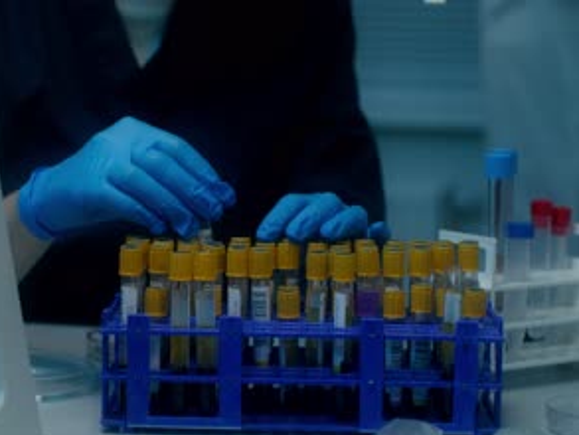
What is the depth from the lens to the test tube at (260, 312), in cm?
174.7
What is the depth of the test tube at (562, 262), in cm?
188.3
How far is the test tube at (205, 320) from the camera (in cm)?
174.8
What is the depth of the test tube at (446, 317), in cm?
174.6
